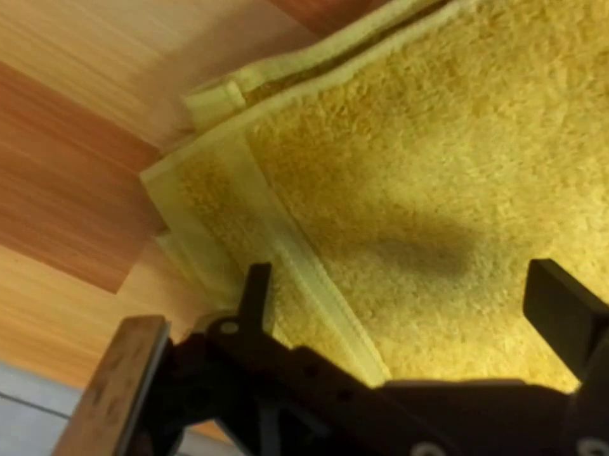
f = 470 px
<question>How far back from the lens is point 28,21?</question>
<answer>Approximately 14.2 centimetres.</answer>
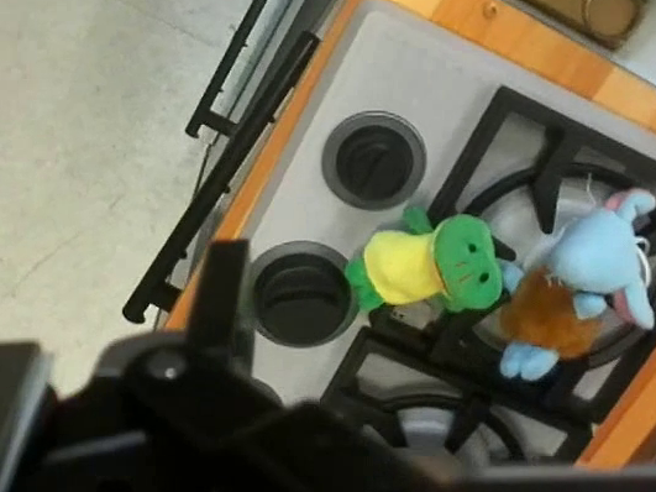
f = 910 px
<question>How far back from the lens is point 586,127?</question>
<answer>Approximately 41.8 centimetres.</answer>
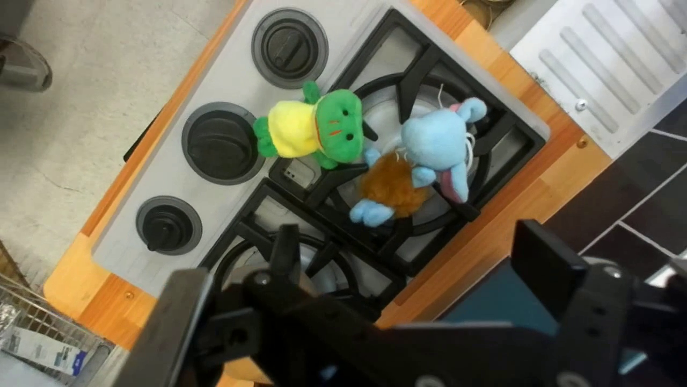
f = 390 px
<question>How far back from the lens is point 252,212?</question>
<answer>Approximately 29.1 centimetres.</answer>
